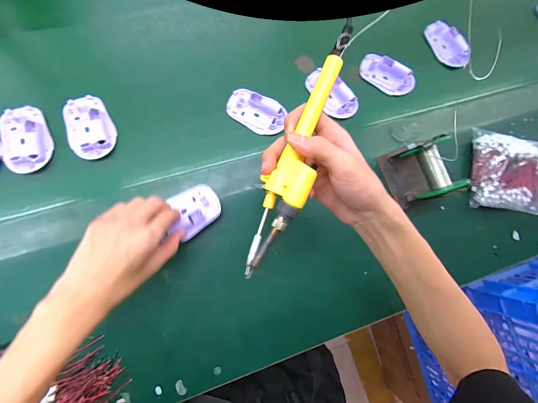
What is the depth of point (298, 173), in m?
0.222
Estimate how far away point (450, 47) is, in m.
0.467
